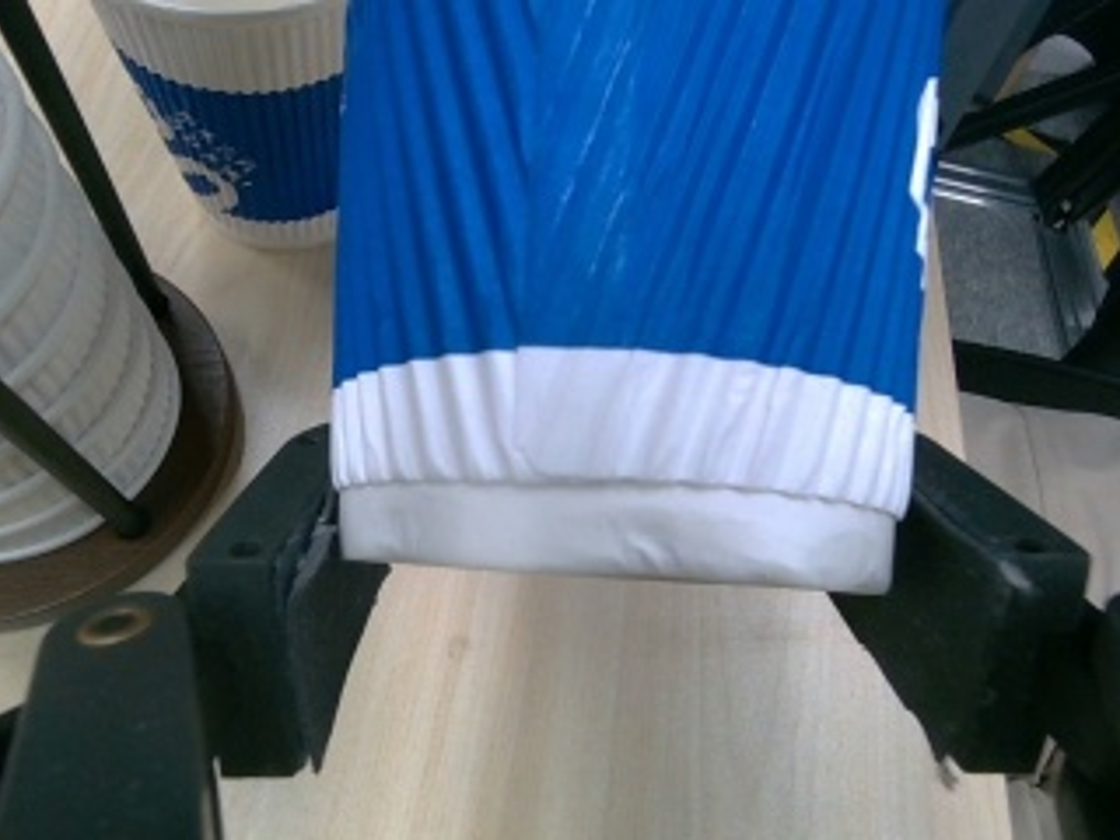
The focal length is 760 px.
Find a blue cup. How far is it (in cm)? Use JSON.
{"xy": [628, 211], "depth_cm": 6.1}
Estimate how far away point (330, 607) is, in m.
0.080
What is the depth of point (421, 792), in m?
0.180
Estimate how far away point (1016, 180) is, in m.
1.278
